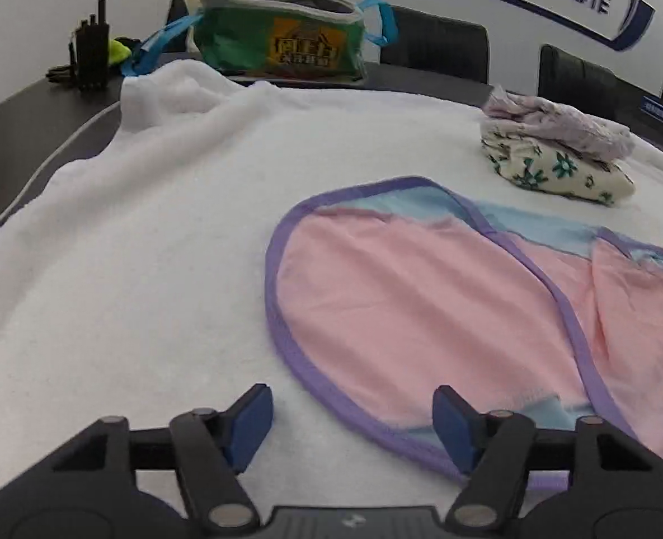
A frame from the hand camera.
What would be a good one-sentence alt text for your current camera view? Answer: A pink garment with purple trim lies on a white cloth in front of a robot's gripper.
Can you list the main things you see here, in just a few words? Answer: White cloth, pink garment, folded fabrics, green bag, walkie-talkie, chairs
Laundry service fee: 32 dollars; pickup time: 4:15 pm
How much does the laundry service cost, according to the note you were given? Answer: The laundry service costs 32 dollars.
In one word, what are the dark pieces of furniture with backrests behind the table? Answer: Chairs
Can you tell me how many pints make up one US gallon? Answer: There are eight pints in one US gallon.
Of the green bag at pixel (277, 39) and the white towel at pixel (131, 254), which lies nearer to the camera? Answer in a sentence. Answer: Comparing the green bag at pixel (277, 39) with the white towel at pixel (131, 254), the nearer to the camera is the white towel.
